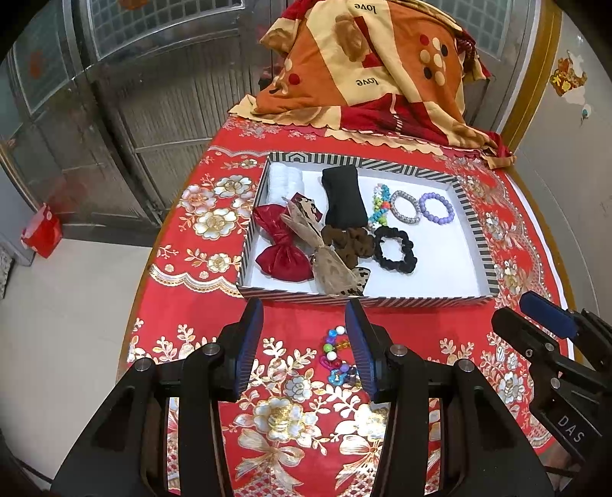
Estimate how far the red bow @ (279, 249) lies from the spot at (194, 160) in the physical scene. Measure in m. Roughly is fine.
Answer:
0.88 m
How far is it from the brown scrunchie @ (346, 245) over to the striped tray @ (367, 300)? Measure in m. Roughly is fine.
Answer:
0.08 m
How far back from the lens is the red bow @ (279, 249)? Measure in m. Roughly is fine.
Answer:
0.27 m
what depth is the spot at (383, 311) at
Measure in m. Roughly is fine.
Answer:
0.26 m
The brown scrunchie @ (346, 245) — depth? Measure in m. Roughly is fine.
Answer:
0.28 m
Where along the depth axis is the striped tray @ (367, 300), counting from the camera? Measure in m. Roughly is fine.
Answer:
0.23 m
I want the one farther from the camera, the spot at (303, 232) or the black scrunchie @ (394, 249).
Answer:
the black scrunchie @ (394, 249)
